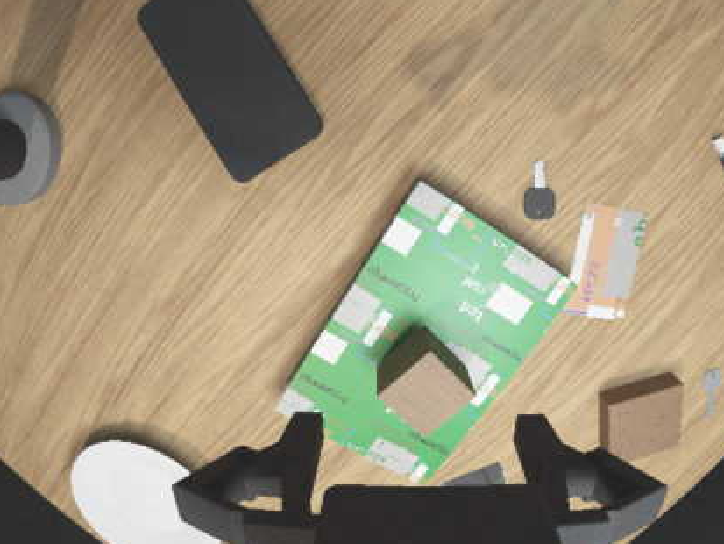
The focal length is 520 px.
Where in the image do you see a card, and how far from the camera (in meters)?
(605, 260), 0.364 meters

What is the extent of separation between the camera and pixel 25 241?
376 millimetres

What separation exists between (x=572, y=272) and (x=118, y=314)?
354 mm

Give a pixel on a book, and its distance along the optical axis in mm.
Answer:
[435,292], 350 mm

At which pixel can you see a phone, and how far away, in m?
[228, 71], 0.330 m

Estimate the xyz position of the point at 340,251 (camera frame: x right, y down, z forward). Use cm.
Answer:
(-1.5, -1.4, 37.0)

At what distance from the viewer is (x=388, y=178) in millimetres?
355

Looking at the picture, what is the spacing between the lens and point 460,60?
1.087ft

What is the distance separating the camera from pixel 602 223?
357 mm

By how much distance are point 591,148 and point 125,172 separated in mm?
342

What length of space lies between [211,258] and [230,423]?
13.9cm

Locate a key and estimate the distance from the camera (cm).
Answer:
(539, 197), 35.1 cm

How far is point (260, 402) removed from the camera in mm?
405

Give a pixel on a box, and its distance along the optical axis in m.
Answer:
[640, 416], 0.373 m

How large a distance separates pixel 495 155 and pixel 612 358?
192mm

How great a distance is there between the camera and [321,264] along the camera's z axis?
0.373m

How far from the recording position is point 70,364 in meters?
0.404

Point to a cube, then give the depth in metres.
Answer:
(425, 381), 0.319 metres

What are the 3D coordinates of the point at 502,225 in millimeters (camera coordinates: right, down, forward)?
(99, -33, 361)

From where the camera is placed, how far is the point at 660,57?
1.056 feet
